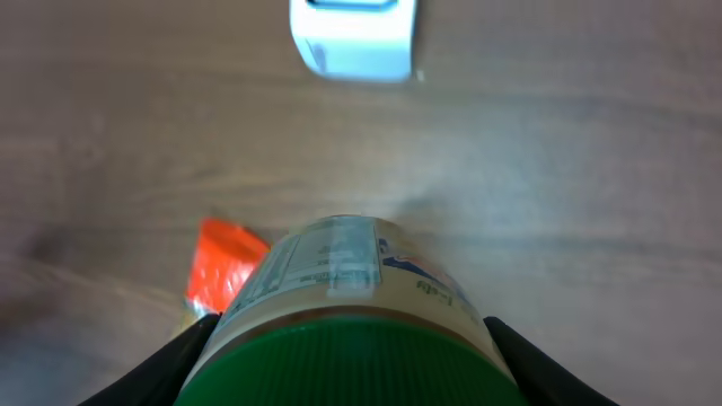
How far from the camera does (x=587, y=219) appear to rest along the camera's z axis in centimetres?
26.4

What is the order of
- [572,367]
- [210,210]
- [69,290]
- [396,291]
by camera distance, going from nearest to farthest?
[396,291] → [572,367] → [210,210] → [69,290]

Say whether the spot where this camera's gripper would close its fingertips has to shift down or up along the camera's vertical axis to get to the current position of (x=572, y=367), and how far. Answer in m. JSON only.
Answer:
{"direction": "down", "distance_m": 0.082}

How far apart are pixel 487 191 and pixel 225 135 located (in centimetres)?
23.5

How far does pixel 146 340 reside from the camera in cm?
33.0

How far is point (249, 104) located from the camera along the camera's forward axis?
33.4 centimetres

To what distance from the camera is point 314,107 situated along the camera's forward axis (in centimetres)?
32.0

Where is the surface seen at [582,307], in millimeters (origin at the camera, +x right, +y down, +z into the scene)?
(160, 75, 258)

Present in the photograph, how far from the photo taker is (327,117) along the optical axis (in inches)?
12.44

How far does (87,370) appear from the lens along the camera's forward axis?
0.34m

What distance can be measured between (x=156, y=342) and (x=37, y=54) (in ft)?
1.12

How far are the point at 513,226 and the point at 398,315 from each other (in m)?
0.24

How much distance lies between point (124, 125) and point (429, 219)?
31.1 cm

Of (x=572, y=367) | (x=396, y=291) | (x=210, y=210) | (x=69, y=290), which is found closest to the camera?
(x=396, y=291)

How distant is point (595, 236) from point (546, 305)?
61 millimetres

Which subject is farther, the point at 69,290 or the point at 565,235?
the point at 69,290

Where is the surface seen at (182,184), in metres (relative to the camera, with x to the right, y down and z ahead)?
(-0.164, -0.016, 0.340)

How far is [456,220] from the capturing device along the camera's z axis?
283 mm

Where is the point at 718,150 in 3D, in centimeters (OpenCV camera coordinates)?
(24.9, -3.5, 25.1)

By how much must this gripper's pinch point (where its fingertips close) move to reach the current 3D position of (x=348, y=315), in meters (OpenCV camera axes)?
(-0.001, -0.015, -0.032)

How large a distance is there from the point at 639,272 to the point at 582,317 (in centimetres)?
5.0

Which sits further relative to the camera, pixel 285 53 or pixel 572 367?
pixel 285 53

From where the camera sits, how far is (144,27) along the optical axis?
0.37 meters

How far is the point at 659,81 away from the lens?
0.26m

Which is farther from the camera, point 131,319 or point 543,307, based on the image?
point 131,319

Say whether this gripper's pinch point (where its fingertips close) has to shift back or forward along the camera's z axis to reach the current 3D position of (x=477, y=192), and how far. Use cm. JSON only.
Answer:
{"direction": "forward", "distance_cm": 18.8}

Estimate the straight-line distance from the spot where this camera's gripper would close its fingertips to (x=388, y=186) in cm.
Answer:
21.0
